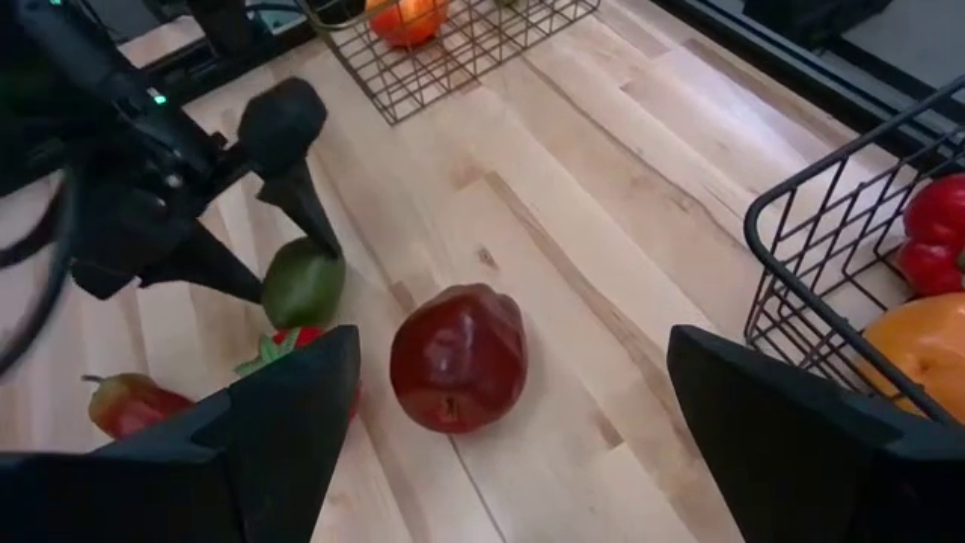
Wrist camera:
Question: Keeping the dark maroon fruit located at x=457, y=358 visible while masking the lime, from which side of the image should a card slide in: left or right? Return JSON.
Answer: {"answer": "left"}

Question: Panning which way, right or left, would be sensible if you want the lime centred in the shot? Return JSON.
Answer: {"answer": "left"}

